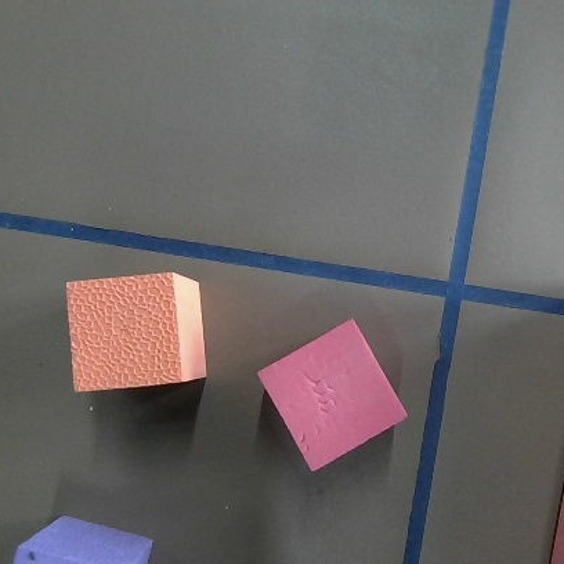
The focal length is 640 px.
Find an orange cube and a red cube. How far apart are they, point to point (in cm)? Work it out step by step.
Orange cube: at (134, 332), depth ≈ 34.3 cm
Red cube: at (329, 393), depth ≈ 34.0 cm
Gap across the image ≈ 10.9 cm
Depth gap = 34.3 − 34.0 = 0.3 cm
Total distance = √(gap across the image² + depth gap²) = √(10.9² + 0.3²) = 10.9 cm
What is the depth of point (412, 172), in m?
0.399
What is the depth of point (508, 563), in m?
0.395
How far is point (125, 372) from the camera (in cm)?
34.2
